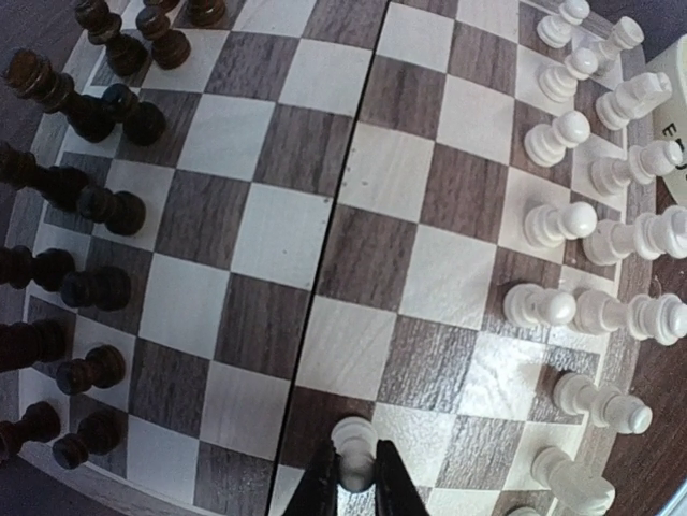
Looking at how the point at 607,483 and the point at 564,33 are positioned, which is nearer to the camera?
the point at 607,483

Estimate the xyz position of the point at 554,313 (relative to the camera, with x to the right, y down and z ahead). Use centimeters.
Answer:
(5.8, 1.3, 9.4)

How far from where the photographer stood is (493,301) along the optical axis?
0.120 meters

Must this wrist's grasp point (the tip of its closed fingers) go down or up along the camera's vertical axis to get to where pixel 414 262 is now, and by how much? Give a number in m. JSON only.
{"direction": "up", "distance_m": 0.055}

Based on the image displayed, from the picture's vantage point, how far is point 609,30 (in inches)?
5.17

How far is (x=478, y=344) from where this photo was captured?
0.389 feet

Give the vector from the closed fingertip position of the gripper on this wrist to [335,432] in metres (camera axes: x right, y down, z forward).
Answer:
(-0.007, 0.000, 0.016)

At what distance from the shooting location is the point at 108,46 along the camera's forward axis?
99mm

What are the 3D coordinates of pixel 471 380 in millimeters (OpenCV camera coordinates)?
(41, 39, 118)

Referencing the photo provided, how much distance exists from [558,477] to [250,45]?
20.0 centimetres

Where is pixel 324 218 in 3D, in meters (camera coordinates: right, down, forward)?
(-0.009, -0.016, 0.117)

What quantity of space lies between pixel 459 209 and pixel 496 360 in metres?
0.055

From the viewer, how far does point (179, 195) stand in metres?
0.115

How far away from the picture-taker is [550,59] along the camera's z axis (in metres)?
0.126

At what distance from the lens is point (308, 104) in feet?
0.388

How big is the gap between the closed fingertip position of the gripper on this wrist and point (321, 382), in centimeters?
2.9

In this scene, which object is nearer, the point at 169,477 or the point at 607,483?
the point at 607,483

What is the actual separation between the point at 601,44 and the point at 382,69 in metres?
0.106

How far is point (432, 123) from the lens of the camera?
0.396ft

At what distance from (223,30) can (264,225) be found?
0.279 ft

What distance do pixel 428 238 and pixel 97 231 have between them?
12.2cm

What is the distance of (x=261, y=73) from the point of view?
0.387 feet

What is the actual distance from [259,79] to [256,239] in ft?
0.198

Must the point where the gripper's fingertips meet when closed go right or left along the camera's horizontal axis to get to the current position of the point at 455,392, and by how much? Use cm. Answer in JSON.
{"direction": "right", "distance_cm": 3.4}
